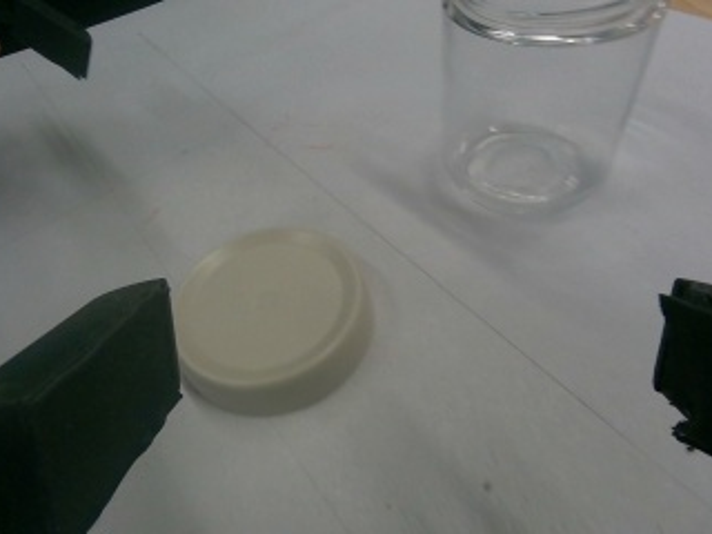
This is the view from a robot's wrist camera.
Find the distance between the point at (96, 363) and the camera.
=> roughly 6.6 centimeters
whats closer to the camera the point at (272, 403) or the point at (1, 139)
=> the point at (272, 403)
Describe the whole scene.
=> A pale, round lid lies on a white surface with a thin line running diagonally across it. An open, transparent container stands behind it to the right. Dark gripper parts show at the left and right edges.
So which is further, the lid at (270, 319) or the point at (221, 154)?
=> the point at (221, 154)
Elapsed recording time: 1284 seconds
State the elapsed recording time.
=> The elapsed recording time is 1284 seconds.
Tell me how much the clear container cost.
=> I can't tell what the clear container cost from a photo.
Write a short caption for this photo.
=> A round cream lid and a clear container rest on a white surface between dark gripper fingers.
